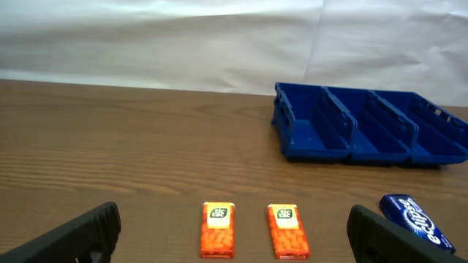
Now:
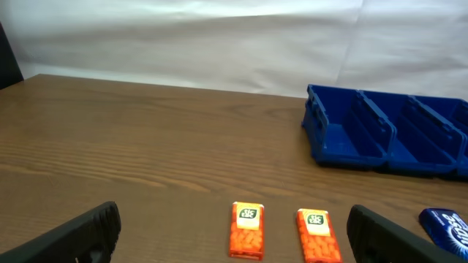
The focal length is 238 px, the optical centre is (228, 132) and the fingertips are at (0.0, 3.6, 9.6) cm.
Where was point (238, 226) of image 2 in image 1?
[208, 226]
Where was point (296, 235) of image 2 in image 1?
[267, 231]
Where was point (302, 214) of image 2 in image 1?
[272, 209]
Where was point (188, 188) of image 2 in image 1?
[157, 192]
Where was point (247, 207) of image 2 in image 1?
[217, 206]
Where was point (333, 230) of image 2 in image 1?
[302, 223]
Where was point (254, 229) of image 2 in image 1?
[224, 228]
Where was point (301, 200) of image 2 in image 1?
[271, 196]
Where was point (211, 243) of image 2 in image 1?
[182, 246]
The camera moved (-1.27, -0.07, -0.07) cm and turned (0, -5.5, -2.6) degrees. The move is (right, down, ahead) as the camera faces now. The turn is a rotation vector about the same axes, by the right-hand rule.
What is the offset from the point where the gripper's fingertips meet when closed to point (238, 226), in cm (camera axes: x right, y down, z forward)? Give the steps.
Same point in image 1: (208, 226)
Lens distortion: small
With the camera's turn undone = (208, 226) rotated by (0, 5.5, 2.6) degrees = (227, 225)
Shift in x = 227 - 238 = -11 px
Pixels from centre = 227 - 228 = -1 px
Depth = (focal length * move right - pixels from centre * move ahead) / shift = (238 * (-1.27) - (-1) * (-0.07)) / (-11) = (-302.26 - 0.07) / (-11) = -302.33 / (-11) = 27.5 cm
Right of the camera = (x - centre x) * depth / focal length = (238 - 228) * 27.5 / 238 = 1.2 cm
Down from the camera = (y - centre y) * depth / focal length = (226 - 132) * 27.5 / 238 = 10.9 cm
Offset = (right, down, depth) - fingertips = (1.2, 10.9, 27.5) - (0.0, 3.6, 9.6) = (1.2, 7.3, 17.9) cm
Would closing now pinch that exact spot? no
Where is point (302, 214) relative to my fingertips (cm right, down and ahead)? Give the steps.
Same point in image 1: (272, 209)
Lens distortion: small
With the camera's turn undone = (272, 209) rotated by (0, 5.5, 2.6) degrees = (292, 213)
Shift in x = 292 - 302 = -10 px
Pixels from centre = 292 - 228 = 64 px
Depth = (focal length * move right - pixels from centre * move ahead) / shift = (238 * (-1.27) - 64 * (-0.07)) / (-10) = (-302.26 - (-4.48)) / (-10) = -297.78 / (-10) = 29.8 cm
Right of the camera = (x - centre x) * depth / focal length = (302 - 228) * 29.8 / 238 = 9.3 cm
Down from the camera = (y - centre y) * depth / focal length = (214 - 132) * 29.8 / 238 = 10.3 cm
Offset = (right, down, depth) - fingertips = (9.3, 10.3, 29.8) - (0.0, 3.6, 9.6) = (9.3, 6.7, 20.2) cm
Would closing now pinch that exact spot? no
